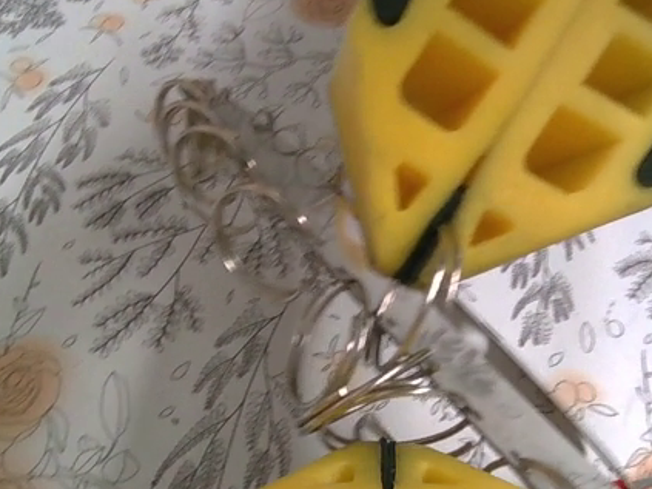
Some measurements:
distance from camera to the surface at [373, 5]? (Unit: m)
Depth: 0.076 metres.
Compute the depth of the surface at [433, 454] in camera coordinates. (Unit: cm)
The camera is 8.4 centimetres from the surface at [433, 454].
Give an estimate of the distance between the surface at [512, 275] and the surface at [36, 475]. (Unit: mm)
Best guess: 160 millimetres.
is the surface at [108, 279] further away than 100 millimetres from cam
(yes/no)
Yes.
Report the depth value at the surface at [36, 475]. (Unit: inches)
About 6.7 inches.
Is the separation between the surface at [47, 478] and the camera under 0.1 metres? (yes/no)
No.
